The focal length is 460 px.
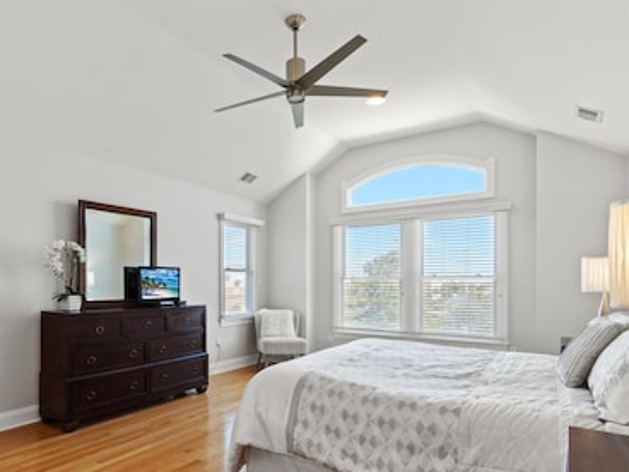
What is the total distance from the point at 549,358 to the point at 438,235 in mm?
2651

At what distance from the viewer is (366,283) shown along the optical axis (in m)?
6.27

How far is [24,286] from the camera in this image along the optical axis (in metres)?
3.45

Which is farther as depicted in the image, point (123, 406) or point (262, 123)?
point (262, 123)

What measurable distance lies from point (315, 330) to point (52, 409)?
3793 millimetres

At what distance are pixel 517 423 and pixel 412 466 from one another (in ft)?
1.54

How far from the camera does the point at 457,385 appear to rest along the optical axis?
2538mm

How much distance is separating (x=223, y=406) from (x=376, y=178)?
141 inches

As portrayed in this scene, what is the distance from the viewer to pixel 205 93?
4.17 meters

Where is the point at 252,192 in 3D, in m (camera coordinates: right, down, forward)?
(-0.89, -0.57, 6.23)

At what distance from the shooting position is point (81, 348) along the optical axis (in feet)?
11.2

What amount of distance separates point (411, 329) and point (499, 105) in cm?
266

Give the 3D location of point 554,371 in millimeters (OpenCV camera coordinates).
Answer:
(1385, 829, 2975)

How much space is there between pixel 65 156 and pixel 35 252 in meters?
0.93

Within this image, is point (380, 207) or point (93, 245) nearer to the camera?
point (93, 245)

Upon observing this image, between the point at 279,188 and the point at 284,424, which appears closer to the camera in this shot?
the point at 284,424

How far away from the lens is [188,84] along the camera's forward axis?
157 inches

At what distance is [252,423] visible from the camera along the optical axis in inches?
96.9

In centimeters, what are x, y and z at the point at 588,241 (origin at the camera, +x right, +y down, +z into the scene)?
(255, 10, 500)

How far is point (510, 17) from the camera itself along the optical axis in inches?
116

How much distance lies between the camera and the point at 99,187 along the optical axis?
420cm

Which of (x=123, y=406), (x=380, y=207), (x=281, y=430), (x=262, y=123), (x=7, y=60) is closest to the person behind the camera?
(x=281, y=430)

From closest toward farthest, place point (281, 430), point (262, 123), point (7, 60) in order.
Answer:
point (281, 430) < point (7, 60) < point (262, 123)
